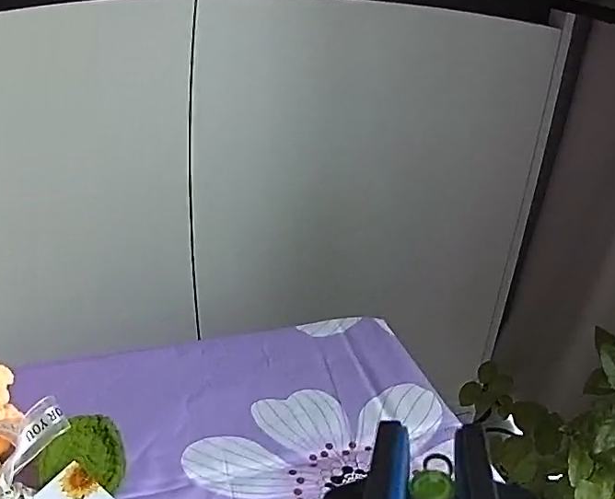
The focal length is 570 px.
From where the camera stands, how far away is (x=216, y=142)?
0.67 metres

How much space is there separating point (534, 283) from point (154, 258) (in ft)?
2.13

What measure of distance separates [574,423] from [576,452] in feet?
0.15

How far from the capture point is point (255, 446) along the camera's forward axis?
16.92 inches

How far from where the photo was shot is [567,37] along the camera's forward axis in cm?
74.5

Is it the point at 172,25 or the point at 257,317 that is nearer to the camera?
the point at 172,25

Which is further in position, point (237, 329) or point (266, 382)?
point (237, 329)

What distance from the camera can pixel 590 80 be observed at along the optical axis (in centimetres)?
78.2

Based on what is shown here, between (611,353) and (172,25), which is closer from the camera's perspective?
(611,353)

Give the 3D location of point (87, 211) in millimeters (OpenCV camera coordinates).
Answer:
(-269, -49, 652)

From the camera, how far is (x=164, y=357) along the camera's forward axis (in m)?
0.52

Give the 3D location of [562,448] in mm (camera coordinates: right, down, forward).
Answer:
(283, 227, 565)

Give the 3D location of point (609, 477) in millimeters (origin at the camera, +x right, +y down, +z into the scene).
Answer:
(342, 265, 548)

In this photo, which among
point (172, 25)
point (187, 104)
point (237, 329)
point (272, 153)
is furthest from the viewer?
point (237, 329)

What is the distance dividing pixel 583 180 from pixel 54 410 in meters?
0.80

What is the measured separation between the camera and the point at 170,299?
74.7 centimetres

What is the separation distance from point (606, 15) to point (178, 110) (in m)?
0.56

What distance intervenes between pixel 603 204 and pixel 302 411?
597 millimetres

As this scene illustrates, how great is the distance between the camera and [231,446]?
0.43 metres

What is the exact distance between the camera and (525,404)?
2.361ft

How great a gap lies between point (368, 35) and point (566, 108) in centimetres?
38.1

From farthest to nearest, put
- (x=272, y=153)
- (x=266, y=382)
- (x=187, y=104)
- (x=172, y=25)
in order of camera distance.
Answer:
1. (x=272, y=153)
2. (x=187, y=104)
3. (x=172, y=25)
4. (x=266, y=382)

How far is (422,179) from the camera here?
31.08 inches
